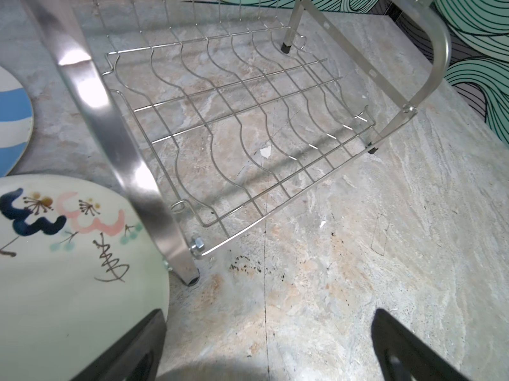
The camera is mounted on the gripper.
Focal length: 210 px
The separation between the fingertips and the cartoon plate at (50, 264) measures 0.184m.
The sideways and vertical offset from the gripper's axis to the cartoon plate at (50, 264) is 0.168m left and 0.031m down.
